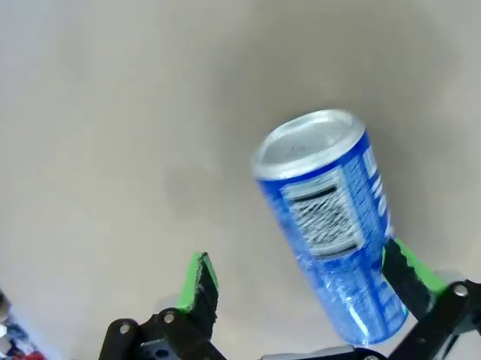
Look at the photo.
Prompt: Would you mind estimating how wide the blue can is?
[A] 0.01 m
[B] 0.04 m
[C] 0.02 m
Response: B

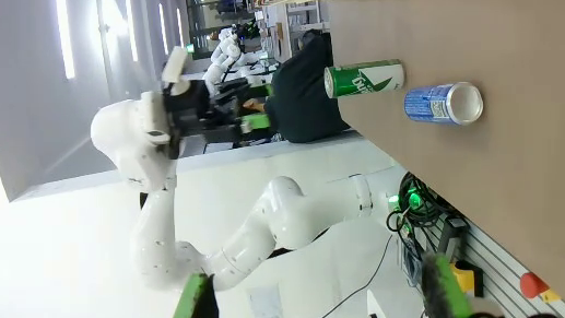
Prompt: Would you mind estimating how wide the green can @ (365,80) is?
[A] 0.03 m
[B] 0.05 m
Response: B

